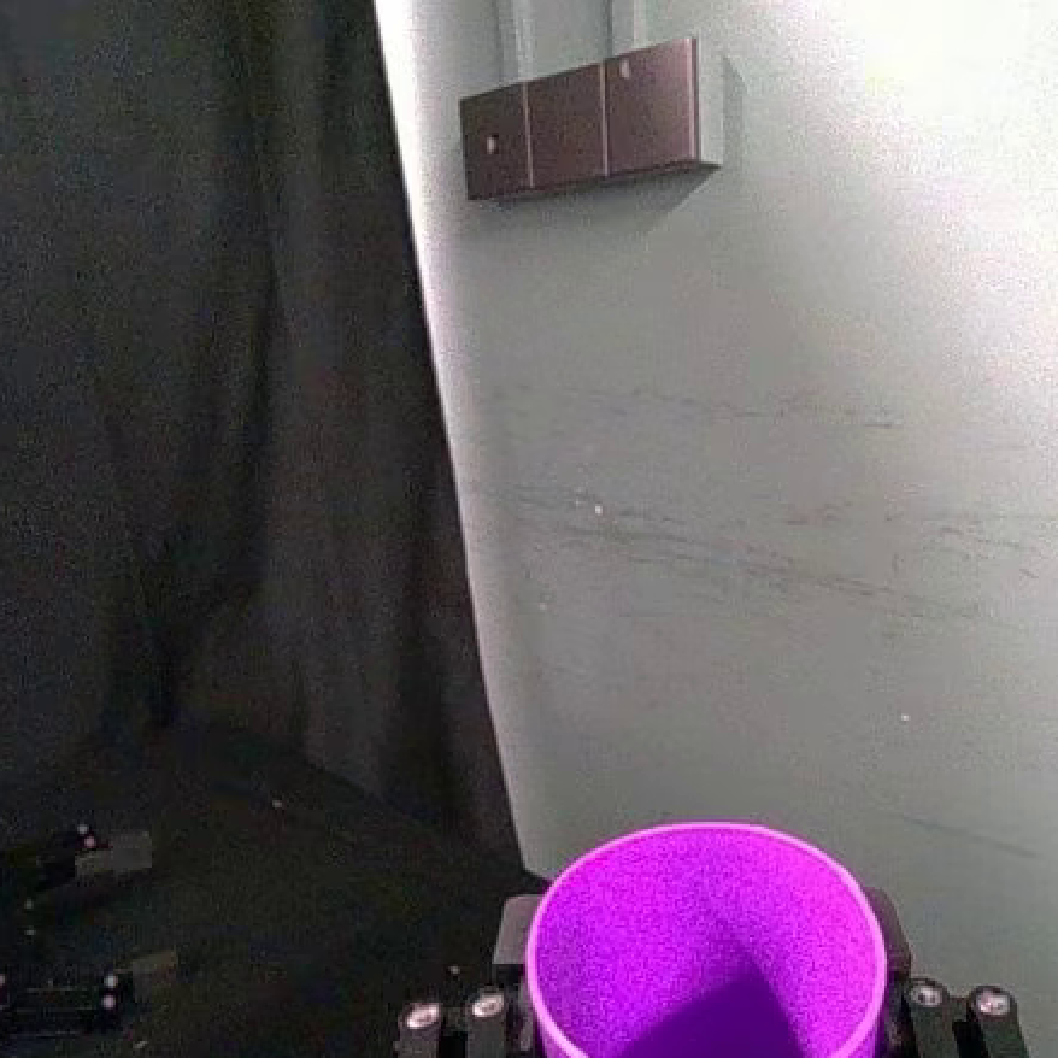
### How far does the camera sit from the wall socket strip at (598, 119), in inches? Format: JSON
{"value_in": 30.5}

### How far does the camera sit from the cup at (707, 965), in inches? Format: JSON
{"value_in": 6.2}

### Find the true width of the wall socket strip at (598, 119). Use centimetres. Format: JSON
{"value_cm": 9.2}

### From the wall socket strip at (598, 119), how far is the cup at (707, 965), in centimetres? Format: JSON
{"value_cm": 76.0}

